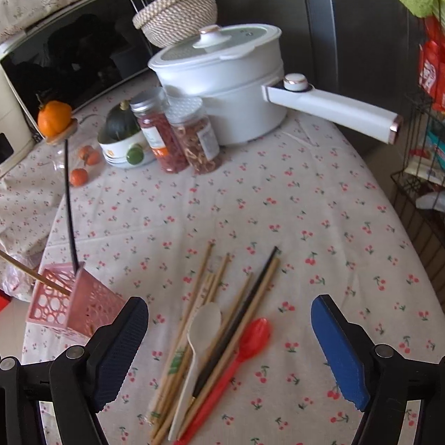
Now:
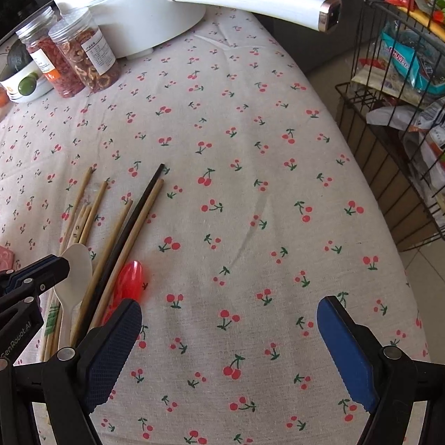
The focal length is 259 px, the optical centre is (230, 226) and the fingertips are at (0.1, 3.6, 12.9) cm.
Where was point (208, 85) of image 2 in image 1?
[302, 182]
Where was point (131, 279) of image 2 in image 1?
[259, 331]
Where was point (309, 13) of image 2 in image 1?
[379, 128]
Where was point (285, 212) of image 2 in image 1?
[367, 284]
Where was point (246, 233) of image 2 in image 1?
[342, 299]
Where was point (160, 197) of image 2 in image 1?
[277, 272]
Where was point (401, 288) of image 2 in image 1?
[444, 332]
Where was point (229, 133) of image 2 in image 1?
[324, 225]
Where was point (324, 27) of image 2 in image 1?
[392, 141]
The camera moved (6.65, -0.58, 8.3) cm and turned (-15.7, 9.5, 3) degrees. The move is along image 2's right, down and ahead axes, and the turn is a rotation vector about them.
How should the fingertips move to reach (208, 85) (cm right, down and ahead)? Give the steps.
Match in image 1: (302, 182)
Lens distortion: too large to triangulate
Depth by eye ≈ 26.6 cm
Right of the camera ≈ -2.6 cm
Down from the camera ≈ -16.3 cm
From the fingertips = (right, down, depth) - fingertips = (-2.6, -16.3, 26.6) - (0.1, 3.6, 12.9) = (-2.7, -19.9, 13.7) cm
Would closing now pinch that exact spot? no
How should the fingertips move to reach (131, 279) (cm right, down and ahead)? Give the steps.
Match in image 1: (259, 331)
Lens distortion: too large to triangulate
Depth by eye ≈ 18.6 cm
Right of the camera ≈ -7.7 cm
Down from the camera ≈ 4.1 cm
From the fingertips = (right, down, depth) - fingertips = (-7.7, 4.1, 18.6) - (0.1, 3.6, 12.9) = (-7.8, 0.5, 5.7) cm
Would closing now pinch that exact spot? no
